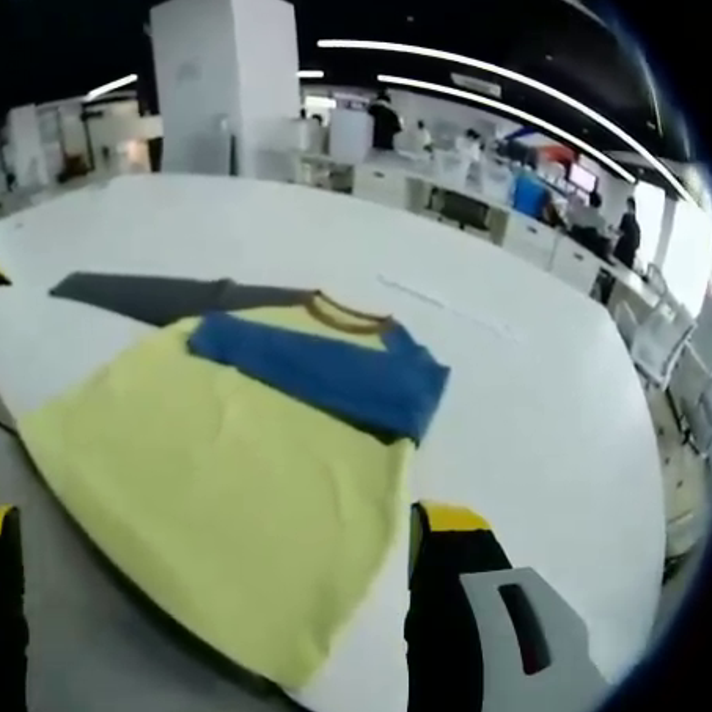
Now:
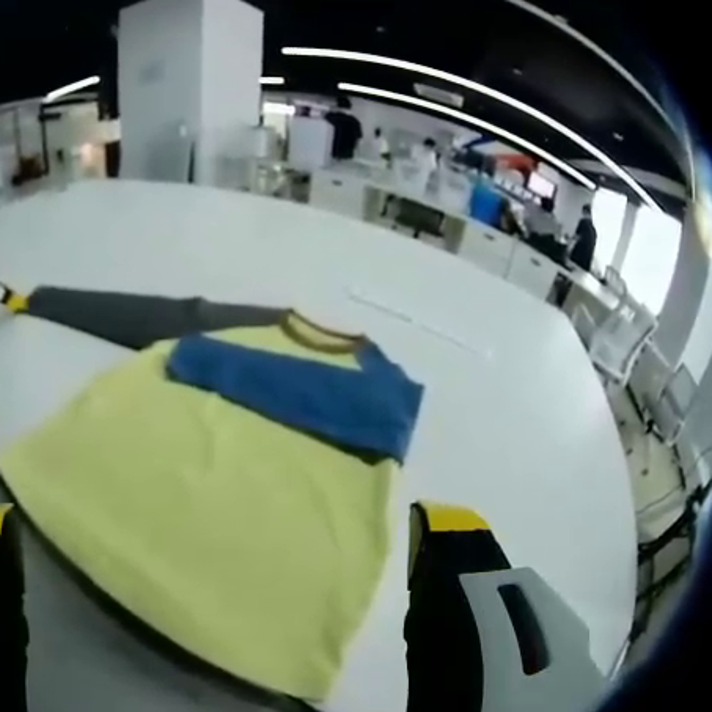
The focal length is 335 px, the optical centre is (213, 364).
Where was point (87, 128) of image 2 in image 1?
[129, 125]
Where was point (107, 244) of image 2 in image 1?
[143, 232]
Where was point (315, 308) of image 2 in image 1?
[343, 291]
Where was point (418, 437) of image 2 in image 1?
[439, 419]
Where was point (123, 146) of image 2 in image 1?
[165, 142]
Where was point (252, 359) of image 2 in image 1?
[273, 336]
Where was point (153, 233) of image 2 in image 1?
[189, 222]
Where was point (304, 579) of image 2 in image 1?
[300, 557]
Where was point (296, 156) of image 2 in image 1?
[337, 149]
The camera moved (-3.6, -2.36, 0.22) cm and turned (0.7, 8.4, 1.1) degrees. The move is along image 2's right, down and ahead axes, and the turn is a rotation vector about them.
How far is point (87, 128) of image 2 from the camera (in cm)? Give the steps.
Same point in image 1: (129, 125)
Lens distortion: too large to triangulate
Depth by eye: about 489.1 cm
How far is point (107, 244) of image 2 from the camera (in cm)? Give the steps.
Same point in image 1: (143, 232)
Lens distortion: too large to triangulate
Depth by eye: about 73.8 cm
